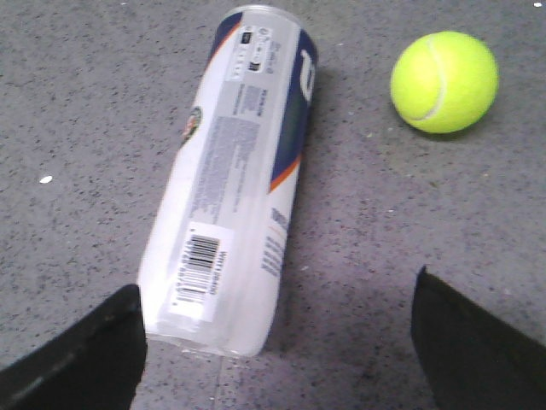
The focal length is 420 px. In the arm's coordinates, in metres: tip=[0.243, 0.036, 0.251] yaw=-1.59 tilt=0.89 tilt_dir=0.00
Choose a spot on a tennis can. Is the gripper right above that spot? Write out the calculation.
Tennis can: at (209, 273)
Going straight down, the gripper lands at: (289, 378)
Gap right in the image ~ -0.035 m
Gap up in the image ~ 0.036 m
Image right, in the arm's axes = (cos(yaw), sin(yaw)) = (cos(-1.59), sin(-1.59)) = (-0.019, -1.000)
Image up, in the arm's axes = (-sin(yaw), cos(yaw)) = (1.000, -0.019)
Move = gap right * image right + gap up * image up = -0.035 * (-0.019, -1.000) + 0.036 * (1.000, -0.019) = (0.037, 0.034) m
New position = tip + move = (0.243, 0.036) + (0.037, 0.034) = (0.280, 0.070) m
Distance to move = sqrt(0.037**2 + 0.034**2) = 0.050 m
Lined up (within 0.02 m)? 0.050 >= 0.02, so no
